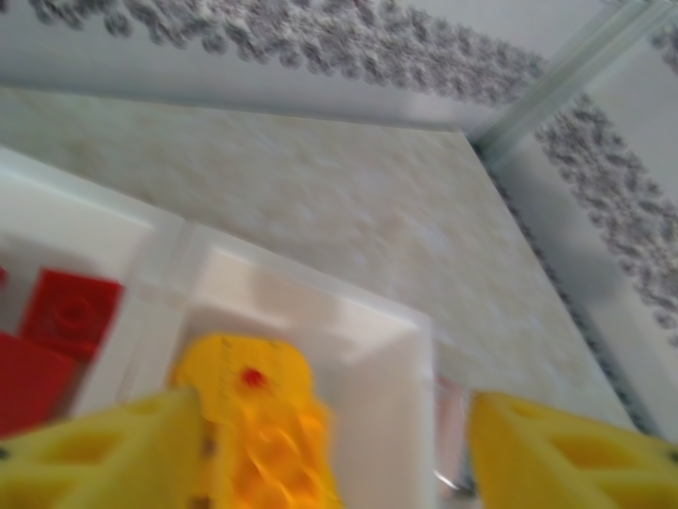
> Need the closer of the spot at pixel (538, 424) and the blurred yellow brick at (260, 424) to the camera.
spot at pixel (538, 424)
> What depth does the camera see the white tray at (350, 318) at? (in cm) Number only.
19.5
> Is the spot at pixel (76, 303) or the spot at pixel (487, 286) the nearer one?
spot at pixel (76, 303)
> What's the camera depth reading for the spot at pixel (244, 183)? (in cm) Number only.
28.9
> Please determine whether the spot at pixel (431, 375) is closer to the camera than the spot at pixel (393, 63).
Yes.
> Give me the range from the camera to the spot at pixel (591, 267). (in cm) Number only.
46.1
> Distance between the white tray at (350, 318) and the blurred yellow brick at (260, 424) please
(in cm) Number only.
6.0
